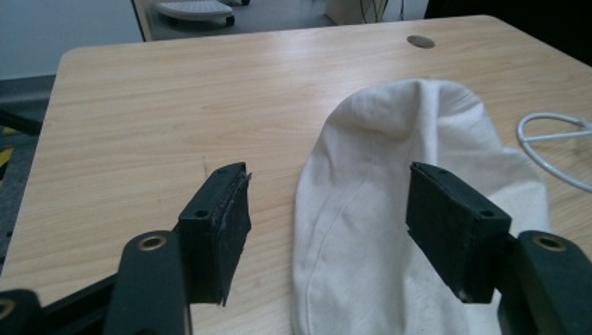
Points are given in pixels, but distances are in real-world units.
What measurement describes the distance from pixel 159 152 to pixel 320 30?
1.196 feet

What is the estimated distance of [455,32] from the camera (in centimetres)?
57.2

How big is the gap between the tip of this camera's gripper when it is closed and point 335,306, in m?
0.112

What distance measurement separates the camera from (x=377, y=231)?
21.0 centimetres

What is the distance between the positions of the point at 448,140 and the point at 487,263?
170 millimetres

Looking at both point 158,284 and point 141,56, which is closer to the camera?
point 158,284

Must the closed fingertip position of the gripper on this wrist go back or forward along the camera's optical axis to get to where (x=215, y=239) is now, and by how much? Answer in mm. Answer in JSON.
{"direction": "back", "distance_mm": 43}

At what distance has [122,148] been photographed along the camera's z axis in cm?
30.1

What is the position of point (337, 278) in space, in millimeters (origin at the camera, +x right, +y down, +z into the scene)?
(27, 73, 200)

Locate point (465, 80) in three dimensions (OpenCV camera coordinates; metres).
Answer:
(0.252, -0.130, 0.448)

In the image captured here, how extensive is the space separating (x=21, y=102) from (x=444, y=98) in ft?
5.209

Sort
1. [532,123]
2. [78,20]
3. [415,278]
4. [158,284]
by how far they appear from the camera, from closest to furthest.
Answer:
[158,284] → [415,278] → [532,123] → [78,20]

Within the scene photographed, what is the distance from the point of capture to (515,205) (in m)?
0.246

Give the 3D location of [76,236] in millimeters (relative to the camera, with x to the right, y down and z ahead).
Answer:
(-172, 54, 235)

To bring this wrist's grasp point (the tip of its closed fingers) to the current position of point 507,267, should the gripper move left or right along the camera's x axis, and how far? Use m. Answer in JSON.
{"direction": "right", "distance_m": 0.038}

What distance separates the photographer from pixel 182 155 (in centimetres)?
30.1

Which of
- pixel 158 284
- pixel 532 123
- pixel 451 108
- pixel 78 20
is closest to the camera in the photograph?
pixel 158 284

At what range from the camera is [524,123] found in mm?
379

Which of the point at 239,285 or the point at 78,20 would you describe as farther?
the point at 78,20

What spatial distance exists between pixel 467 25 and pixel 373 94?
1.726ft

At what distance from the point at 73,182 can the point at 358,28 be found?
0.491 meters

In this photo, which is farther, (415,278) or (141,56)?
(141,56)

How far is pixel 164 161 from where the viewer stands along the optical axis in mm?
294

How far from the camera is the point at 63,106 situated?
33.6 centimetres

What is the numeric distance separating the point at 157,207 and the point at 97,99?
7.23 inches

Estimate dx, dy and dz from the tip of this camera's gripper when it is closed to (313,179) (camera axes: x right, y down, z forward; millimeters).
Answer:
(6, 3, 160)

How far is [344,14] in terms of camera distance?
1807 mm
